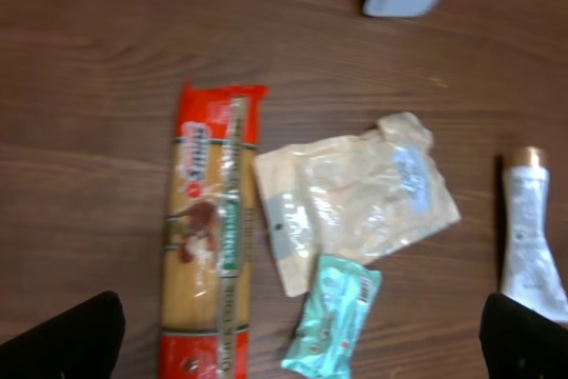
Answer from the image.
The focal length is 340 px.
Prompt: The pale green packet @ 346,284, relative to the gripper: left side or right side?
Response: From what I can see, right.

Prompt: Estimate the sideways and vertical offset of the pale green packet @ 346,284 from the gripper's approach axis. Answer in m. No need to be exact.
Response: Shift 0.05 meters to the right and 0.17 meters down.

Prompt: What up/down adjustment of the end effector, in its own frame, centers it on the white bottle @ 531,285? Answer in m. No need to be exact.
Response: The TCP, moving up or down in gripper coordinates to center on the white bottle @ 531,285, needs to go 0.21 meters down.

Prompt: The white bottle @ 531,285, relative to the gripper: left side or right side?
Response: From what I can see, right.

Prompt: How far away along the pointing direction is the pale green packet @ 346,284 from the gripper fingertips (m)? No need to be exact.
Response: 0.21 meters more.

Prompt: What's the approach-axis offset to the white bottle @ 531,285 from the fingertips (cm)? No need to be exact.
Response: Around 25 centimeters to go.

